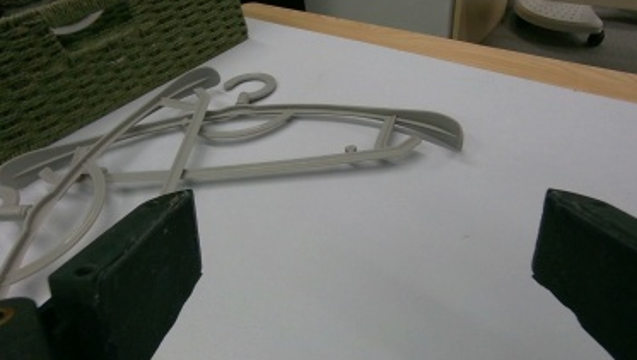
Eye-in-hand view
Q1. please estimate depth for pixel <480, 222>
Use inches. A rough figure will do. Digits only.
A1. 10

Q2. Could you figure out which of pixel <443, 99> and pixel <311, 65> is farther away?
A2. pixel <311, 65>

Q3. If I'm looking through this camera, how far away is pixel <333, 0> (inches)? A rough figure will do. Digits only.
A3. 65

Q4. Now find how far pixel <595, 79> is from pixel <443, 99>. Use inches. A rough figure will do. Digits only.
A4. 7

Q5. Let me know the depth of pixel <164, 180>. Use inches. A rough figure will do. Digits only.
A5. 13

Q6. What's the range from the camera to pixel <595, 79> (inches)? A rough figure will do. Digits only.
A6. 15

Q7. Tell me the distance from the camera to pixel <168, 43>. Use inches. A rough figure will do. Digits only.
A7. 18

